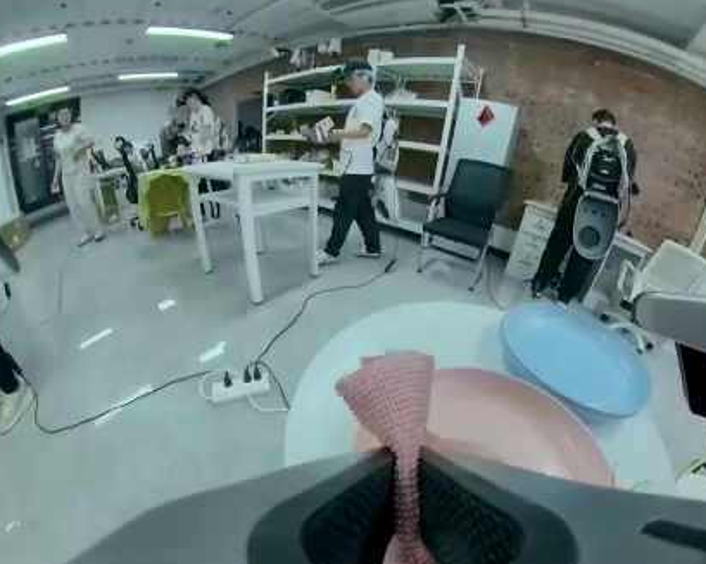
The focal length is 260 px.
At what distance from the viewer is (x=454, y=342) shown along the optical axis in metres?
0.36

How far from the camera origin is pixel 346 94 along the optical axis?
3.12m

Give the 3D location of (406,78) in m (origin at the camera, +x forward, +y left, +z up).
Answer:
(2.623, -0.518, 2.371)

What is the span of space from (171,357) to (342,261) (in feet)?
4.64

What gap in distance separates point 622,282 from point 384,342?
7.273ft

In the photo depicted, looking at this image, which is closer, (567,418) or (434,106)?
(567,418)

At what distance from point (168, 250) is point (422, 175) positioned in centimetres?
274.3

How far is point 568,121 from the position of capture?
1.79 m

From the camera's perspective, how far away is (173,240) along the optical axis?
2.51m

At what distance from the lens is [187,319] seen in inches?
56.23

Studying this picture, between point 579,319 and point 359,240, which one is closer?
point 579,319

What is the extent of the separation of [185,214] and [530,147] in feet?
11.90

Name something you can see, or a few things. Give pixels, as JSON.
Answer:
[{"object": "cloth", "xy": [394, 399]}]

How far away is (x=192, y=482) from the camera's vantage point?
0.67 metres

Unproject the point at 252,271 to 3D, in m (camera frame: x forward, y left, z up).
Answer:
(1.477, 0.566, 0.065)

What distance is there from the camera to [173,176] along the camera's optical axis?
237.6 centimetres

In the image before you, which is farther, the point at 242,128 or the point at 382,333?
the point at 242,128

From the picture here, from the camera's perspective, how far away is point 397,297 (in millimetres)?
1737
